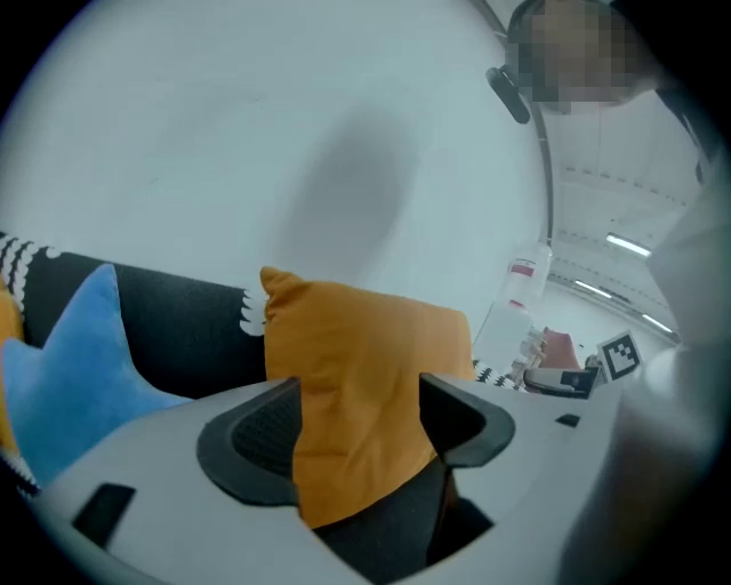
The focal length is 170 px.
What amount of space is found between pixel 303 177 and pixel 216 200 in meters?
0.132

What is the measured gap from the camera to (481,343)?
3.331 feet

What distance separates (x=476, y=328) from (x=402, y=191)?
39.36 inches

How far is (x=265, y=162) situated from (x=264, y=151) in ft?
0.057

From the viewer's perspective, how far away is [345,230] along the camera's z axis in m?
0.298

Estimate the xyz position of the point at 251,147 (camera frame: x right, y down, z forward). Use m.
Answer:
(-0.156, -0.204, 0.176)

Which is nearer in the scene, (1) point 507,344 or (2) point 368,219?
(2) point 368,219

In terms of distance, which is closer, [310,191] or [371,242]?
[310,191]

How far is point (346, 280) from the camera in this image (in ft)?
1.115

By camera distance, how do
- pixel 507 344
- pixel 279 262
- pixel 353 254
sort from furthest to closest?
pixel 507 344 → pixel 353 254 → pixel 279 262

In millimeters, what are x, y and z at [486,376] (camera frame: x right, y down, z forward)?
(474, 324, 544)

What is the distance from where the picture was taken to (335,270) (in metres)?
0.319

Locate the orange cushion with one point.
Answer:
[366,366]

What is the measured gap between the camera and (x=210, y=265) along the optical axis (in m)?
0.209

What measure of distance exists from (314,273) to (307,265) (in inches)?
0.78

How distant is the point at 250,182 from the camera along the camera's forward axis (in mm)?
196

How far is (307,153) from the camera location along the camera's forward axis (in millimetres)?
215

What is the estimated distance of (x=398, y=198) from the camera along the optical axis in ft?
1.067
